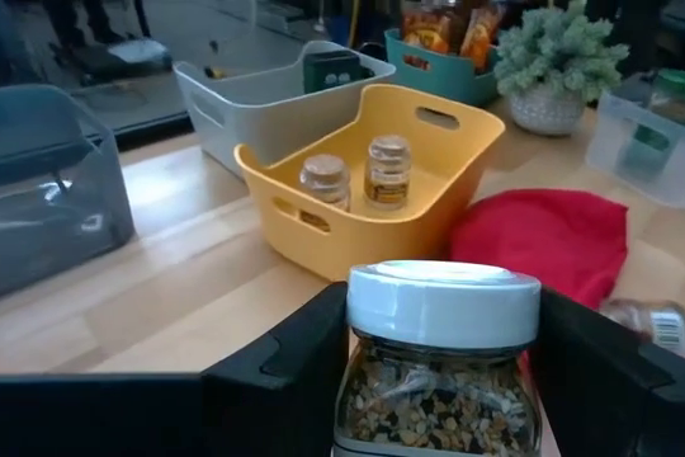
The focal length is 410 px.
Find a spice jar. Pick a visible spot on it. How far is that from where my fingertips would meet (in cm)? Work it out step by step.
Where the fingertips would meet: pixel (426, 304), depth ~ 11.0 cm
Spice jar: pixel (437, 394), depth ~ 7.8 cm
Forward = object depth - fingertip depth = 7.8 - 11.0 = -3.2 cm
Right of the fingertips ~ -0.1 cm
Down from the fingertips ~ 1.2 cm
Total distance = sqrt(forward**2 + right**2 + down**2) = sqrt((-3.2)**2 + (-0.1)**2 + 1.2**2) = 3.4 cm
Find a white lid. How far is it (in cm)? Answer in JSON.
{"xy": [450, 305], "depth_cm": 7.6}
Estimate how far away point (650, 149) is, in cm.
41.3
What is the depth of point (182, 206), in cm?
35.8
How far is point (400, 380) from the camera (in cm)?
8.0
